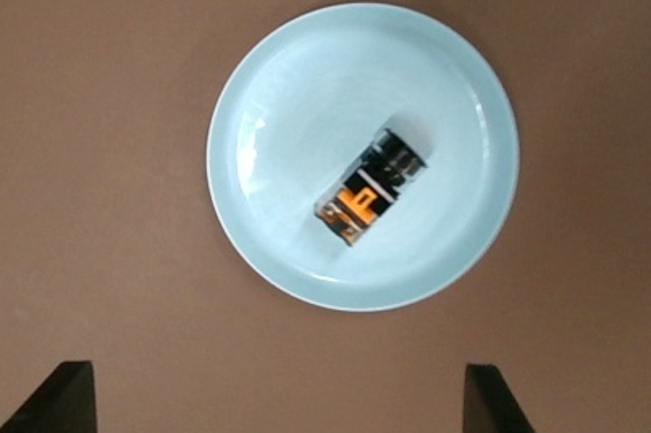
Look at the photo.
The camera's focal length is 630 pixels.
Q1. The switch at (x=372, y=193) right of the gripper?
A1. yep

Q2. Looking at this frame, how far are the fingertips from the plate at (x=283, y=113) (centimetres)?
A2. The plate at (x=283, y=113) is 23.3 centimetres away.

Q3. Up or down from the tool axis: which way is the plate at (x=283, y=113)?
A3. To aim directly at the plate at (x=283, y=113), the end effector must shift, in its own frame, up.

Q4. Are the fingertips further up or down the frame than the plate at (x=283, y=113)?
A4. In the frame, the fingertips appear further down.

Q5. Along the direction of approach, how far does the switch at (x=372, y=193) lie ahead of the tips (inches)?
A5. 7.8 inches along the approach axis.

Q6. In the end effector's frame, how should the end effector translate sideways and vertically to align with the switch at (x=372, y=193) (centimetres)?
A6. The gripper should go 4.0 centimetres right and 2.7 centimetres up.

